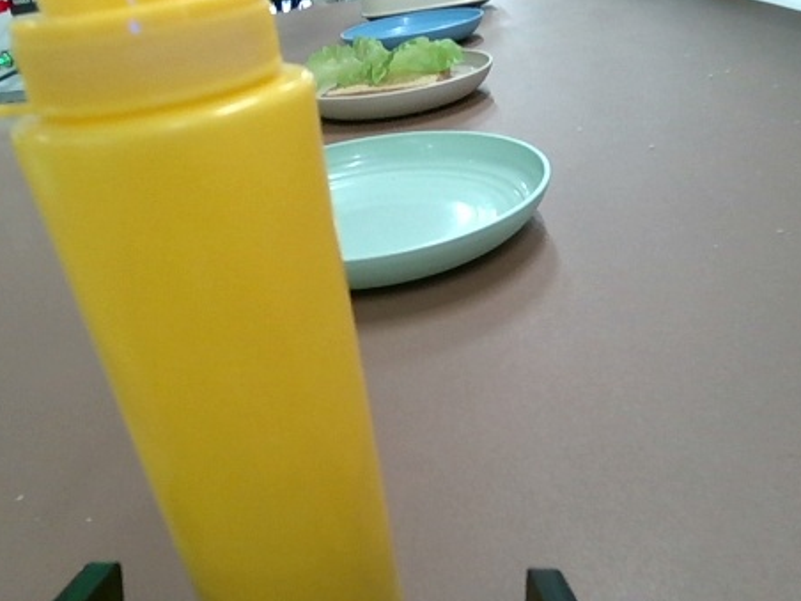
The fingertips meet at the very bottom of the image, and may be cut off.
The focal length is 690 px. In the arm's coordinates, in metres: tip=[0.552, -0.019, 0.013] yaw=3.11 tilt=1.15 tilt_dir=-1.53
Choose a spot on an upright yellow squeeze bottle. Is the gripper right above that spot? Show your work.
Upright yellow squeeze bottle: pixel (222, 330)
Spot straight below the gripper: (331, 582)
Gap right in the image ≈ 0.002 m
Gap up in the image ≈ -0.025 m, after correcting for the viewing angle (in raw pixels, the point is above the landing spot)
Image right, in the arm's axes = (cos(yaw), sin(yaw)) = (cos(3.11), sin(3.11)) = (-1.000, 0.032)
Image up, in the arm's axes = (-sin(yaw), cos(yaw)) = (-0.032, -1.000)
Move = gap right × image right + gap up × image up = 0.002 × (-1.000, 0.032) + (-0.025) × (-0.032, -1.000) = (-0.001, 0.025) m
Goal = tip + move = (0.552, -0.019) + (-0.001, 0.025) = (0.551, 0.006) m
Distance to move = √((-0.001)² + 0.025²) = 0.025 m
Lined up (within 0.02 m)? 0.025 ≥ 0.02, so no
